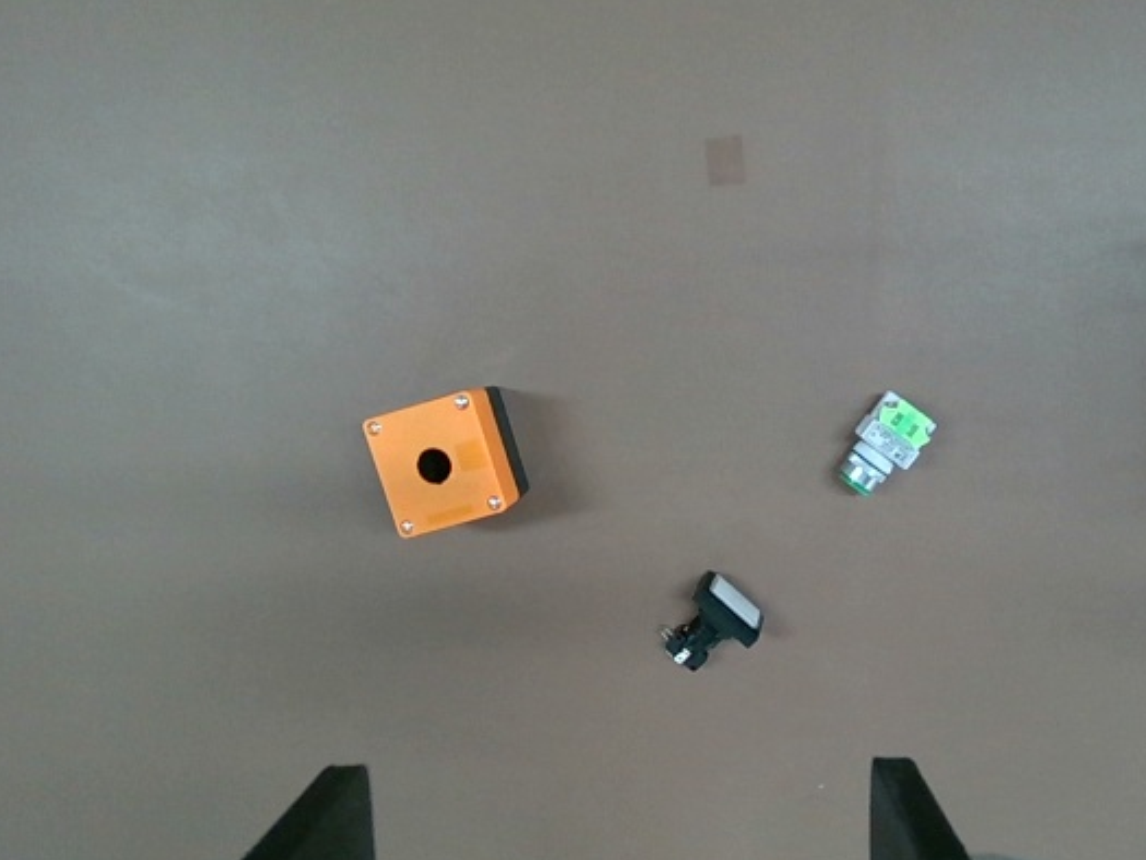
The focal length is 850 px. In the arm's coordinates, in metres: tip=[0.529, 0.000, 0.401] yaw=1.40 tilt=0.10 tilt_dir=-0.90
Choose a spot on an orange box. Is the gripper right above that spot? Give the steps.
Orange box: at (446, 457)
Spot straight below the gripper: (705, 454)
Offset right in the picture ≈ -0.158 m
Offset up in the picture ≈ 0.008 m
Picture right, in the arm's axes = (cos(yaw), sin(yaw)) = (cos(1.40), sin(1.40)) = (0.170, 0.985)
Picture up, in the arm's axes = (-sin(yaw), cos(yaw)) = (-0.985, 0.170)
Move = offset right × picture right + offset up × picture up = -0.158 × (0.170, 0.985) + 0.008 × (-0.985, 0.170) = (-0.035, -0.154) m
New position = tip + move = (0.529, 0.000) + (-0.035, -0.154) = (0.494, -0.154) m
Length of the move = √((-0.035)² + (-0.154)²) = 0.158 m
Lined up (within 0.02 m)? 0.158 ≥ 0.02, so no
